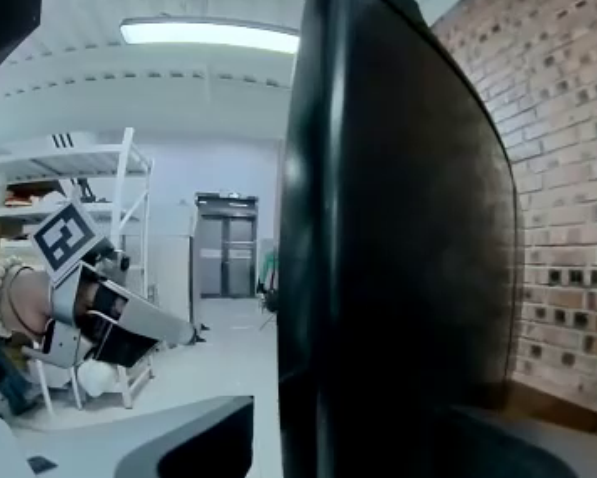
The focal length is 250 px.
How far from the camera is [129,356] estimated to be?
0.826 feet

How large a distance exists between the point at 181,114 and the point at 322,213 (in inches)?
115.60

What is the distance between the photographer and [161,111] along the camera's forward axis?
2.417 metres

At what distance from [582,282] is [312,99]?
2.754ft

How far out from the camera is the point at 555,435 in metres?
0.038

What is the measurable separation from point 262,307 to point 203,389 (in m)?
3.568

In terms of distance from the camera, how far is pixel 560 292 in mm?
480

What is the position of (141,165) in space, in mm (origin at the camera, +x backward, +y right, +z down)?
(-2187, -1423, -684)

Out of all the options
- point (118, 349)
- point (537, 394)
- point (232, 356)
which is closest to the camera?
point (118, 349)

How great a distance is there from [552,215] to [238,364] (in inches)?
111.37

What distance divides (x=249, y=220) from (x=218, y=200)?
2.667ft

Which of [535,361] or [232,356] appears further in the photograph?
[232,356]

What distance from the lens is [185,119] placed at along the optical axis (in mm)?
2557

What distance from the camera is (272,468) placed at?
40.14 inches

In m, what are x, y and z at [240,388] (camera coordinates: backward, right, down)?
(-1.976, -0.545, 1.264)

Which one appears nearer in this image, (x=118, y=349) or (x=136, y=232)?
(x=118, y=349)

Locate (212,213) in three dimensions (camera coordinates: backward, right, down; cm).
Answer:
(-578.0, -194.7, -58.3)

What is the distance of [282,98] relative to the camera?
2602 mm

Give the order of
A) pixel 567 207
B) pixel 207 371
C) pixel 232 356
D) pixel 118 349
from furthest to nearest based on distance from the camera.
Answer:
pixel 232 356 > pixel 207 371 > pixel 567 207 > pixel 118 349

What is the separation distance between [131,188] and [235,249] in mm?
3427

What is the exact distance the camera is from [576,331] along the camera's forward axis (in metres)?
0.411

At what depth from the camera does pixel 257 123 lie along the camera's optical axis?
8.612 feet

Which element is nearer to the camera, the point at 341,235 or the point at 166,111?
the point at 341,235
